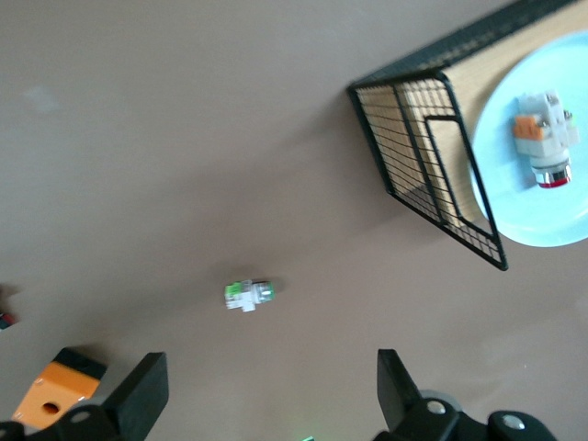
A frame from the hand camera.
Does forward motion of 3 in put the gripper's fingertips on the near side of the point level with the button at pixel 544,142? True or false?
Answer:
True
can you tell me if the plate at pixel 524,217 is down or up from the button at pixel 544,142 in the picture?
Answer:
Down
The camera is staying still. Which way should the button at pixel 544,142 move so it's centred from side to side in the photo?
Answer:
Left
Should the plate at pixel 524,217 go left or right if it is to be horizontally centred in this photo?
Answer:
Left
